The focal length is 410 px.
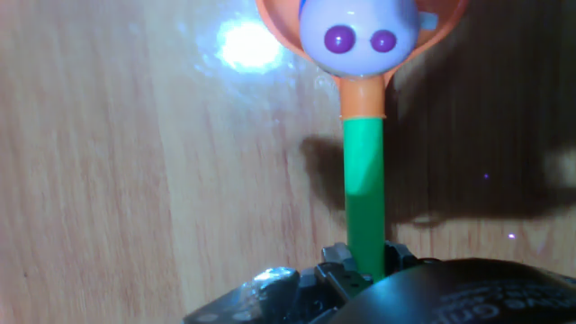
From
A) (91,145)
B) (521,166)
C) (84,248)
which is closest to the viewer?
(521,166)

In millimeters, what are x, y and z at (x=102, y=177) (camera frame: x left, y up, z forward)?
(128, -9, 273)

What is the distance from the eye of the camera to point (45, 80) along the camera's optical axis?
259mm

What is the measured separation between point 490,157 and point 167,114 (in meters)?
0.199

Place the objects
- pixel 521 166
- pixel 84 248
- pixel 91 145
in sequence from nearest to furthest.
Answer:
pixel 521 166 < pixel 91 145 < pixel 84 248

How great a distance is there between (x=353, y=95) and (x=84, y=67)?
0.598 ft

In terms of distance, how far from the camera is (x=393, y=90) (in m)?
0.240

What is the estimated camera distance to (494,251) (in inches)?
10.25

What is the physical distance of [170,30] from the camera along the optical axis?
24.3 centimetres

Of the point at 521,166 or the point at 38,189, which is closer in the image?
the point at 521,166

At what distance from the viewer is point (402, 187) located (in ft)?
0.836

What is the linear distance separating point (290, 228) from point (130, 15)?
0.163 meters

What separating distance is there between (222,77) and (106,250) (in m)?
0.149

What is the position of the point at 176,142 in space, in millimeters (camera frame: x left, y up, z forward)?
(75, 14, 262)

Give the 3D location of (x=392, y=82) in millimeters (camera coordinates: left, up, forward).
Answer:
(-58, 48, 238)

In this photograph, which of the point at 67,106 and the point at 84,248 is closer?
the point at 67,106

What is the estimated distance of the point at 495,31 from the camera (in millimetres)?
227

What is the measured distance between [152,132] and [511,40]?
0.720ft

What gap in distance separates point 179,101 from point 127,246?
111mm

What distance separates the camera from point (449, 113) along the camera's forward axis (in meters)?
0.240

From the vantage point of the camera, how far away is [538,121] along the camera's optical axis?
23.7 cm

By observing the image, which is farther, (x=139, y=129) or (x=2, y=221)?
(x=2, y=221)

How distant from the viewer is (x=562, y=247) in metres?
0.255
